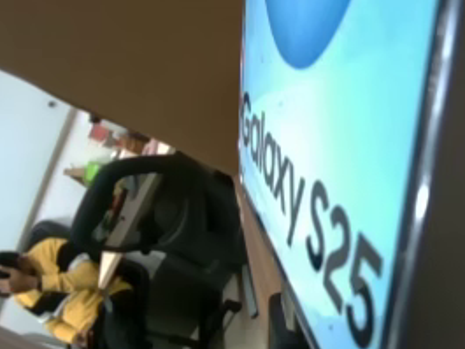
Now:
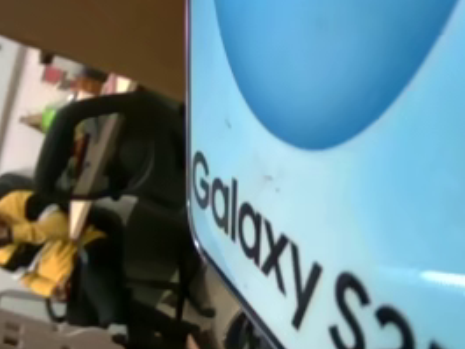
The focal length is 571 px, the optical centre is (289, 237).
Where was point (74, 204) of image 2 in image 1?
[105, 255]
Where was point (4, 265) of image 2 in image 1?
[30, 308]
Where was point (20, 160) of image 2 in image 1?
[59, 209]
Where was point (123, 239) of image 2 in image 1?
[148, 292]
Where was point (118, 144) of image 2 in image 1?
[153, 202]
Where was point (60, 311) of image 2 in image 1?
out of view
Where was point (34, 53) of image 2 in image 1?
[84, 115]
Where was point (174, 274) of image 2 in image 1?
[194, 331]
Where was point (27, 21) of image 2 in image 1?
[87, 90]
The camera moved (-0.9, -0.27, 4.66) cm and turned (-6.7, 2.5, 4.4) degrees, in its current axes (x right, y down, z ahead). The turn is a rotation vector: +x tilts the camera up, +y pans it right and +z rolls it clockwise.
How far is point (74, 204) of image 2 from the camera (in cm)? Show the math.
Same point in image 1: (105, 255)
Lens distortion: small
With the camera's turn undone = (105, 255) rotated by (6.7, -2.5, -4.4) degrees = (76, 203)
Shift in x = 76 − 74 = 2 px, too small to triangulate
Estimated depth ≈ 204.3 cm
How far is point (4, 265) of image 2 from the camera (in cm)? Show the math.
Same point in image 1: (30, 308)
Lens distortion: small
With the camera's turn undone = (30, 308) rotated by (6.7, -2.5, -4.4) degrees = (6, 262)
Shift in y = 262 − 265 = -3 px, too small to triangulate
Estimated depth ≈ 218.3 cm
